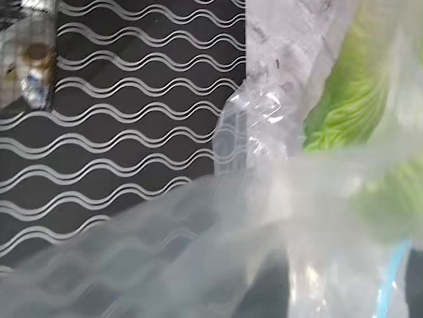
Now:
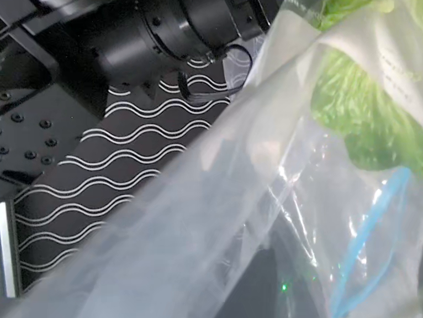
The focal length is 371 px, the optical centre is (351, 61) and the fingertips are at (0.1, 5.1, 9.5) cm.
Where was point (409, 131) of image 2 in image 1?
[418, 188]
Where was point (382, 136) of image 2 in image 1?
[396, 198]
